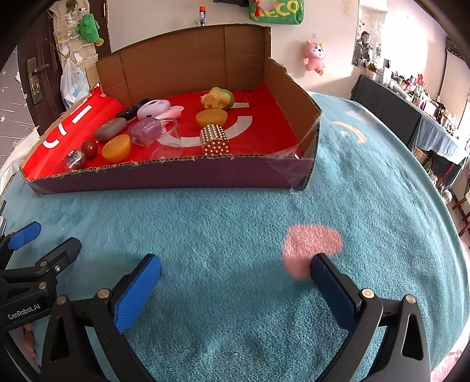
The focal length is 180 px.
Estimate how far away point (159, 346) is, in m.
0.07
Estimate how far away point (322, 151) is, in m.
0.18
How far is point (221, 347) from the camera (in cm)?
7.6
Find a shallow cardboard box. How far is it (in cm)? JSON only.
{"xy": [191, 60], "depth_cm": 24.3}
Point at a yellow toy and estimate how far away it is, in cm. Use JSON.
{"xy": [217, 98], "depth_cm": 20.8}
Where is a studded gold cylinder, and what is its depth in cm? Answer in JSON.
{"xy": [214, 142], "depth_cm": 14.8}
